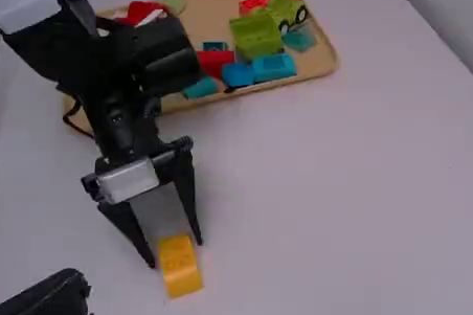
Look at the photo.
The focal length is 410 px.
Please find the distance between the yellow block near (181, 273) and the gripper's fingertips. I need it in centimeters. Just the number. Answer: 30.8
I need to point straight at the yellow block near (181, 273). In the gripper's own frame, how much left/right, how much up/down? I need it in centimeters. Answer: left: 9.3, down: 20.1
